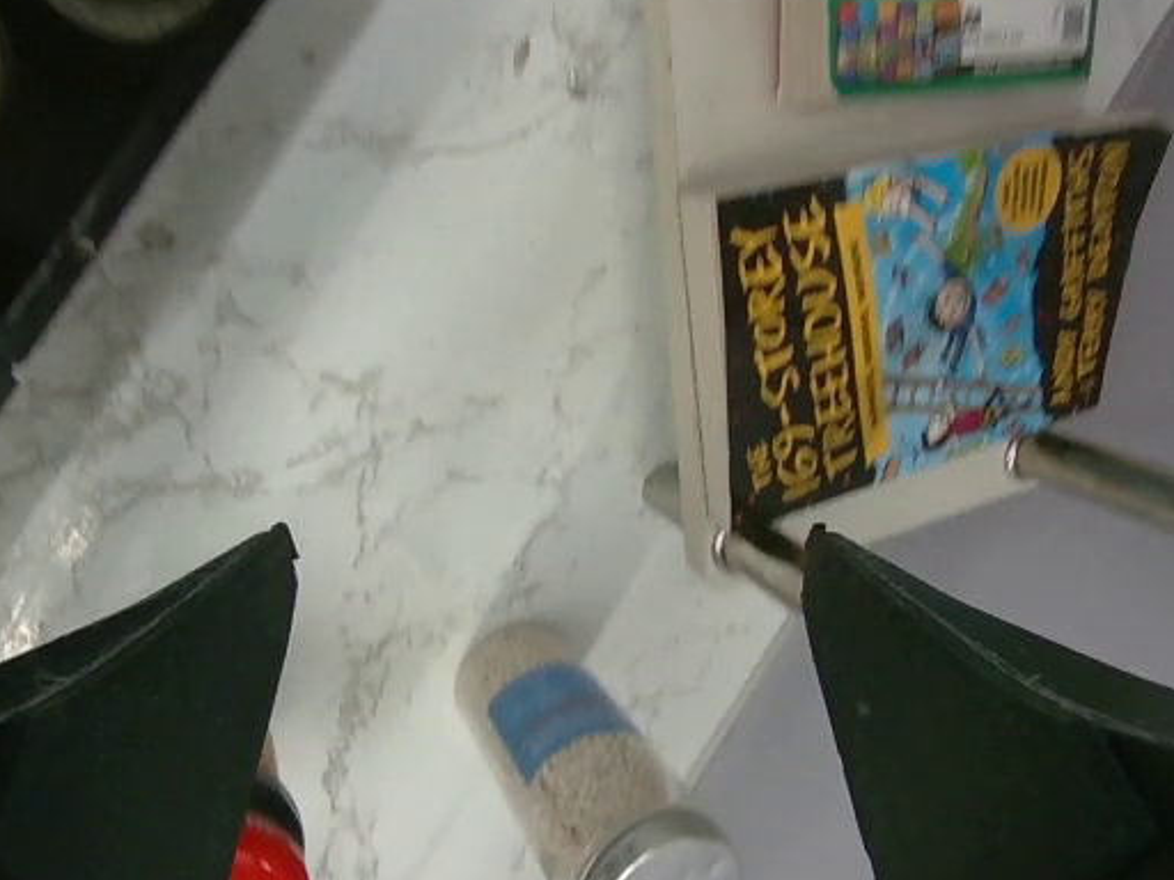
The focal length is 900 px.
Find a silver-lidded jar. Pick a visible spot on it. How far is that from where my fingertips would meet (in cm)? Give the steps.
Where the fingertips would meet: pixel (546, 551), depth ≈ 14.9 cm
Silver-lidded jar: pixel (574, 764), depth ≈ 32.5 cm
Forward = object depth - fingertip depth = 32.5 - 14.9 = 17.6 cm
Right of the fingertips ≈ 0.8 cm
Down from the fingertips ≈ 10.2 cm
Total distance = sqrt(forward^2 + right^2 + down^2) = sqrt(17.6^2 + 0.8^2 + 10.2^2) = 20.4 cm
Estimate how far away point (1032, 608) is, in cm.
42.8
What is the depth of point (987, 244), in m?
0.34
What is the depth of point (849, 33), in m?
0.29
